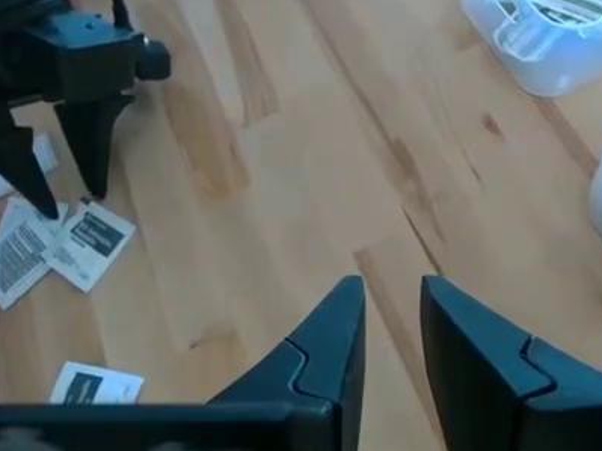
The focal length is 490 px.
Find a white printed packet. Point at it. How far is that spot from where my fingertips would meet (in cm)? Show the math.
Where the fingertips would meet: at (402, 301), depth ≈ 10.9 cm
White printed packet: at (94, 236), depth ≈ 35.5 cm
Forward = object depth - fingertip depth = 35.5 - 10.9 = 24.6 cm
Right of the fingertips ≈ -19.9 cm
Down from the fingertips ≈ -0.5 cm
Distance = √(forward² + right² + down²) = √(24.6² + (-19.9)² + (-0.5)²) = 31.6 cm
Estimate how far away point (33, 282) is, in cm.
34.7
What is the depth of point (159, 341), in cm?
32.2
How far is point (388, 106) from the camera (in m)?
0.366
